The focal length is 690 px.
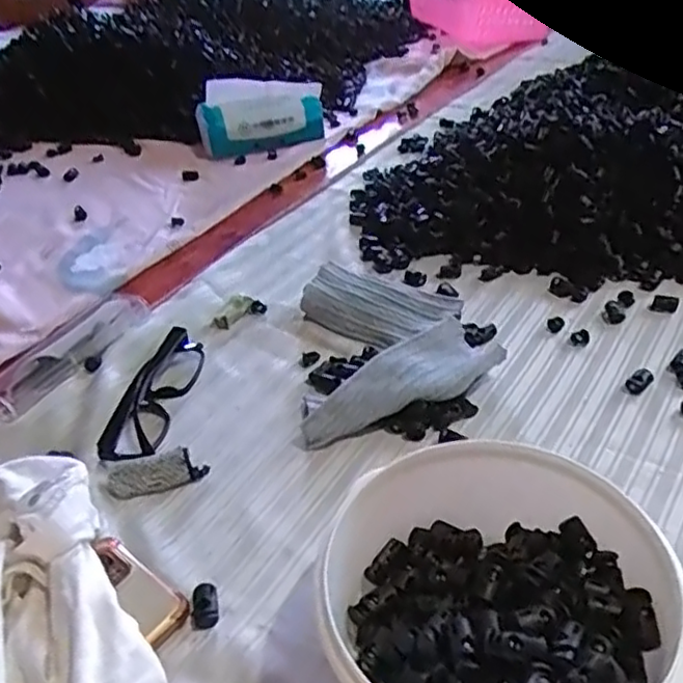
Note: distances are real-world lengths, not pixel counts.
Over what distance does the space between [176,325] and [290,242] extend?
198 millimetres

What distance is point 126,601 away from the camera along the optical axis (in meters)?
0.40

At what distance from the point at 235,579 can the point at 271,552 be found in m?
0.03

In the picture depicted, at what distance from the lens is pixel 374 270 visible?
2.203 ft

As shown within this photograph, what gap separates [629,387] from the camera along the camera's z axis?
1.663ft

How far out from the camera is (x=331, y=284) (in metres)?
0.60

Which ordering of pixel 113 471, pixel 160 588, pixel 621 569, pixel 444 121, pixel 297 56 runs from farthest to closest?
pixel 297 56
pixel 444 121
pixel 113 471
pixel 160 588
pixel 621 569

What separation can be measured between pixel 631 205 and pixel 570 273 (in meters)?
0.09

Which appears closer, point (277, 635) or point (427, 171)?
point (277, 635)

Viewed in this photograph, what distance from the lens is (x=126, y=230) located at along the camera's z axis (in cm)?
80.0

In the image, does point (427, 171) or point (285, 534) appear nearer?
point (285, 534)

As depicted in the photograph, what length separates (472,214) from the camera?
0.68m

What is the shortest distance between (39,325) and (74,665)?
412 millimetres

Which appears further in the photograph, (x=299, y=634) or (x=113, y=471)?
(x=113, y=471)

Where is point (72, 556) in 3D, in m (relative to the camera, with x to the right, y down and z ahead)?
(-0.147, 0.117, 0.375)

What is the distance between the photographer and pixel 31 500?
403 mm

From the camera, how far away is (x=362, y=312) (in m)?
0.59

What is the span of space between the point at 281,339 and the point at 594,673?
373 mm

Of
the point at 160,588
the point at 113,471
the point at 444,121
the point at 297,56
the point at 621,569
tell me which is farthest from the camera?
the point at 297,56

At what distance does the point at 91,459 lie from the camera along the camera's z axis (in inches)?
19.38

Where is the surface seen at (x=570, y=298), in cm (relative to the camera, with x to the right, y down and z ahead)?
(20.0, -3.8, 60.2)

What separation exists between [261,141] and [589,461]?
25.62 inches

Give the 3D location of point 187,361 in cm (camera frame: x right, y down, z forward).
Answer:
(-13.1, 1.7, 58.6)
